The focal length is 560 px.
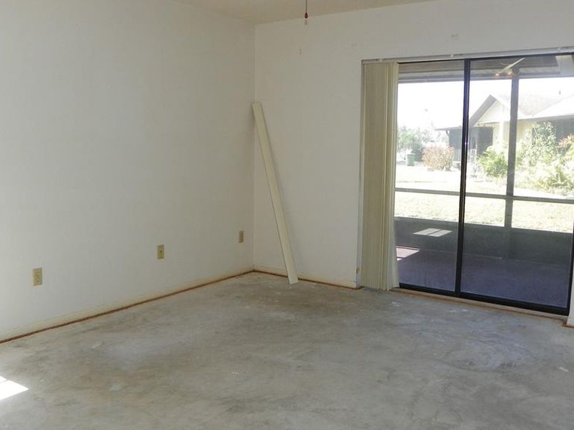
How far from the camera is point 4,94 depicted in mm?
3583

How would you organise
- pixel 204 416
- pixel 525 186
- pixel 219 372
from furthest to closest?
pixel 525 186, pixel 219 372, pixel 204 416

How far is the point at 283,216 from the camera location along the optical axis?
18.3ft

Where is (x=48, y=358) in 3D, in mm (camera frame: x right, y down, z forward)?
(-1464, 884, 3445)

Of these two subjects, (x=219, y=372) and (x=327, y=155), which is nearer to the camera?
(x=219, y=372)

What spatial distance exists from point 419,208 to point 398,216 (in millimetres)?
216

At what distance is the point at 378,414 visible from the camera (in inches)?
114

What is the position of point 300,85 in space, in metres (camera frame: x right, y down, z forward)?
(0.13, -1.24, 5.36)

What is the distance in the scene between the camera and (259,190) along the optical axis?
19.0ft

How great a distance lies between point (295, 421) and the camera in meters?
2.80

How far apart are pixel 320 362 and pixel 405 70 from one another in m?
2.71

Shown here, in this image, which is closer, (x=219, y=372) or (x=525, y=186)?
(x=219, y=372)

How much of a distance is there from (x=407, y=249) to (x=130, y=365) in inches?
109

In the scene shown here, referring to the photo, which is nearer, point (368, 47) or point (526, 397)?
point (526, 397)

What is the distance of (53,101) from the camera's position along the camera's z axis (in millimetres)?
3872

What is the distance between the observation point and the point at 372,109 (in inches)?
197

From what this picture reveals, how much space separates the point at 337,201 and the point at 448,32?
174 cm

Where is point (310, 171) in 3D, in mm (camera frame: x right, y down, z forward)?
(223, -424, 5418)

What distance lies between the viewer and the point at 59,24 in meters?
3.87

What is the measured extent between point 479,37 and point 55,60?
3.21 meters

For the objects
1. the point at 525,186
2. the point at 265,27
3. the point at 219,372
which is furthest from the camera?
the point at 265,27

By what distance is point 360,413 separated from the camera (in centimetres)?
290

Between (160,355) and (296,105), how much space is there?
283 cm
